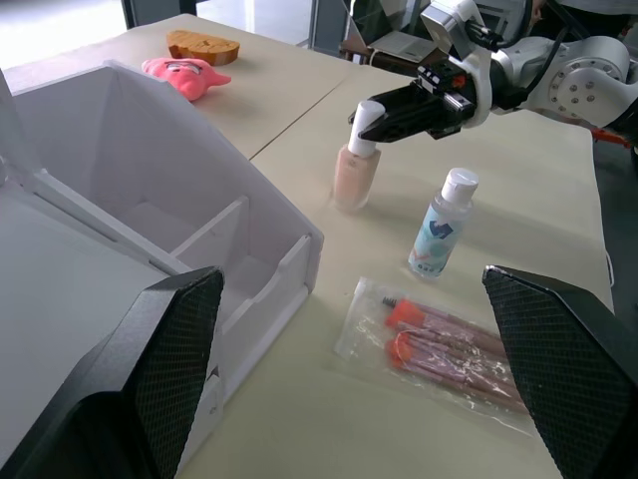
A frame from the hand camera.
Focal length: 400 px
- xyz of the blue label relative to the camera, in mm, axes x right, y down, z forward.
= (93, 0, 317)
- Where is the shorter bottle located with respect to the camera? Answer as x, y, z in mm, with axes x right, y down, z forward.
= (98, -18, 302)
